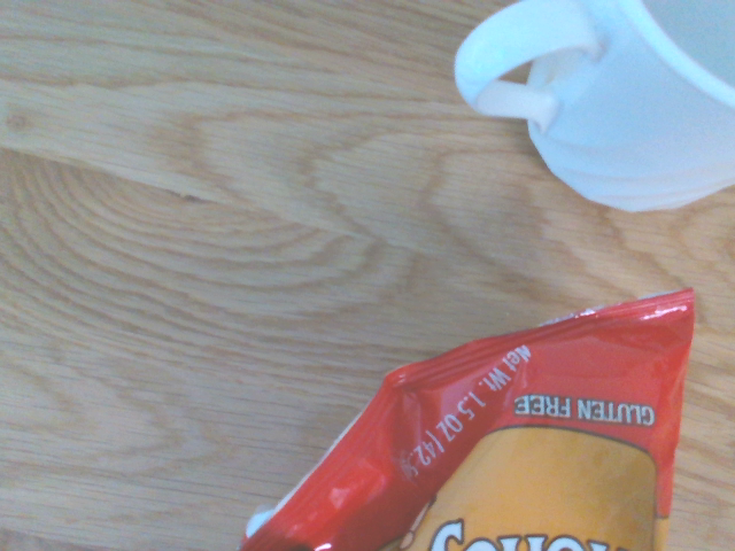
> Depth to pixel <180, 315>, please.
19.2 cm.
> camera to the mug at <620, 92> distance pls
14.5 cm.
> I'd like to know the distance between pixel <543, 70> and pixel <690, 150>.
4.1 cm.
